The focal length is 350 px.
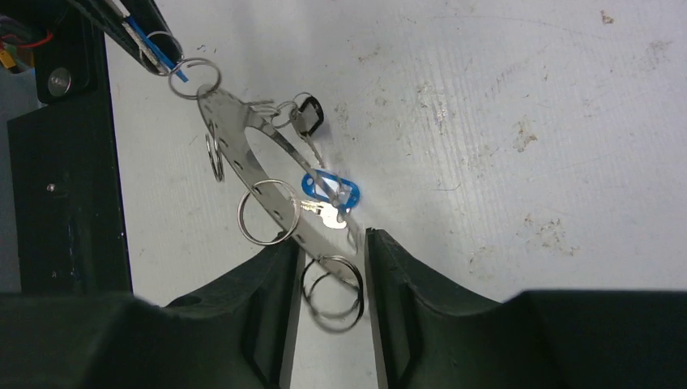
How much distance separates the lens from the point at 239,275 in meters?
0.093

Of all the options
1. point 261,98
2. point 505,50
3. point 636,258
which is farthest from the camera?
point 261,98

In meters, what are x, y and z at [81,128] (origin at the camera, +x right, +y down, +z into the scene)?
(-0.261, -0.066, 0.350)

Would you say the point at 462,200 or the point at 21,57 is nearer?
the point at 462,200

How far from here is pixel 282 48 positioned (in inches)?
11.77

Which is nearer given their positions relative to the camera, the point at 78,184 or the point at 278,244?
the point at 278,244

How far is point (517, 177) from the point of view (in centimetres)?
24.4

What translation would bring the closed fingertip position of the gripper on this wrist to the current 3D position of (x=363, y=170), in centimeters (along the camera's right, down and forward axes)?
(2.0, -3.6, 12.4)

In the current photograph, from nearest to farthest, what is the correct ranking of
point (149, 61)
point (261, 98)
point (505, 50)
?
1. point (149, 61)
2. point (505, 50)
3. point (261, 98)

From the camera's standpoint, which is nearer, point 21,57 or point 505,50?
point 505,50

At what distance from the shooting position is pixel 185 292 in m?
0.307

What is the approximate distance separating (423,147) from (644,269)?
16.1cm

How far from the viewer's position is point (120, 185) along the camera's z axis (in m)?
0.336

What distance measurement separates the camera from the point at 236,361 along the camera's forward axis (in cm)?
6.2

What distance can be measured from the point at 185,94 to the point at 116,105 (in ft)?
0.265

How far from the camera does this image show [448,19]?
0.264 metres

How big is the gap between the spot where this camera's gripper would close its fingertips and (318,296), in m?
0.141

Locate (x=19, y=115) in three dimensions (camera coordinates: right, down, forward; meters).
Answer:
(-0.348, -0.085, 0.375)

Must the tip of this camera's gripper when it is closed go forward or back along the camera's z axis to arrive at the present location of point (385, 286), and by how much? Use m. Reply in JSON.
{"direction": "back", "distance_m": 0.044}

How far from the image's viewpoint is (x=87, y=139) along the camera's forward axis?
0.348 m

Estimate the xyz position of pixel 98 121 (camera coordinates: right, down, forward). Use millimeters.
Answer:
(-241, -72, 346)

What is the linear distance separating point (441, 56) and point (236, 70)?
0.174m

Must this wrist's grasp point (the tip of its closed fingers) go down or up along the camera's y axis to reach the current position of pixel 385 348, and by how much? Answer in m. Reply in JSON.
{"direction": "down", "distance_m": 0.029}

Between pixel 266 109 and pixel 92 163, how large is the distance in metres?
0.192

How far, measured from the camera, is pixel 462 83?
0.258 metres

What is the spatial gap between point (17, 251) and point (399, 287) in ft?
1.467

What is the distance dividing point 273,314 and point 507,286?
7.90 inches
